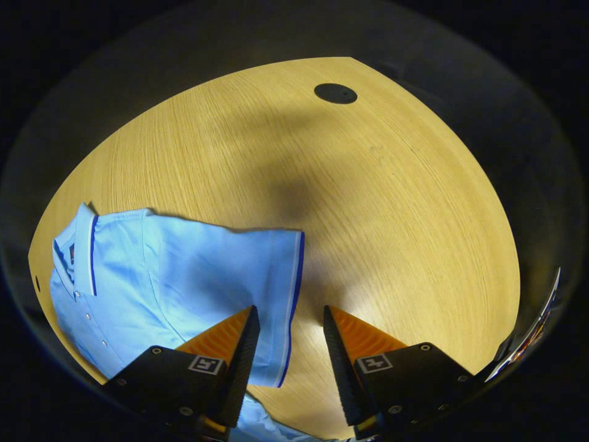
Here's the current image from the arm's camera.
> What distance separates the surface at (227, 147) from the camera? Round it.
16 cm
> What distance separates the surface at (161, 180) from the camera? Round it.
16 cm
> What distance separates the surface at (187, 245) from the camera? Round it.
14 cm
